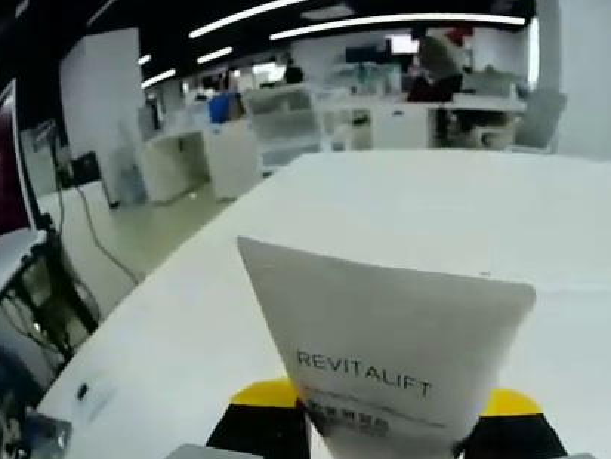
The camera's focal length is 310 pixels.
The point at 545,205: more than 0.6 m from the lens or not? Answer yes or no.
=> no
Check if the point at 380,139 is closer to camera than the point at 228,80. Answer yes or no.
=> yes
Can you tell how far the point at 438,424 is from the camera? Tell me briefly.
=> Looks like 0.06 m.
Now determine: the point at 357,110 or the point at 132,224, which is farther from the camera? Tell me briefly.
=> The point at 132,224.
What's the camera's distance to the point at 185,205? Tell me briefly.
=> 3.07 m or so.
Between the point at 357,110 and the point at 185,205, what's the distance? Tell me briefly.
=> Estimated: 1.96 m.
